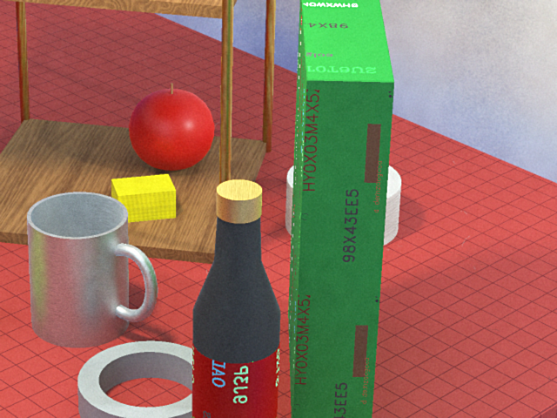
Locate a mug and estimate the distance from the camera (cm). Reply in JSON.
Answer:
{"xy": [83, 270], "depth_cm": 132.7}

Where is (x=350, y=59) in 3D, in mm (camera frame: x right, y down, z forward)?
(49, -102, 1148)

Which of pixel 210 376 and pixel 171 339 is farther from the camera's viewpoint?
pixel 171 339

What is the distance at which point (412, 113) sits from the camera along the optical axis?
186.8cm

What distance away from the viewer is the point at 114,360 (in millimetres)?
1302

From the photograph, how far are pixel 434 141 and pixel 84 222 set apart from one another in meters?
0.468

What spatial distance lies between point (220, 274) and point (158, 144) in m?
0.476

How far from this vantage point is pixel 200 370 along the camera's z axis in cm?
115.1

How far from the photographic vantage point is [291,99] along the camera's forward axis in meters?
1.808

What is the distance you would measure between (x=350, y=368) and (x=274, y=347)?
0.094m

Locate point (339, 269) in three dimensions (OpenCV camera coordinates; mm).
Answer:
(43, 42, 1183)

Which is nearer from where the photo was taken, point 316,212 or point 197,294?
point 316,212

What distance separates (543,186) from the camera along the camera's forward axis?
5.384 ft

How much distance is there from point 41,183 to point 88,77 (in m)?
0.278

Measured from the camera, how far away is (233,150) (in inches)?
65.67

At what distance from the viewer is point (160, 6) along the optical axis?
1.383 meters

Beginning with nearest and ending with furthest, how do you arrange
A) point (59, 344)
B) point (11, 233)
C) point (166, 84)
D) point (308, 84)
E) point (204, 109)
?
1. point (308, 84)
2. point (59, 344)
3. point (11, 233)
4. point (204, 109)
5. point (166, 84)

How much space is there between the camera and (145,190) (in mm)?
1524
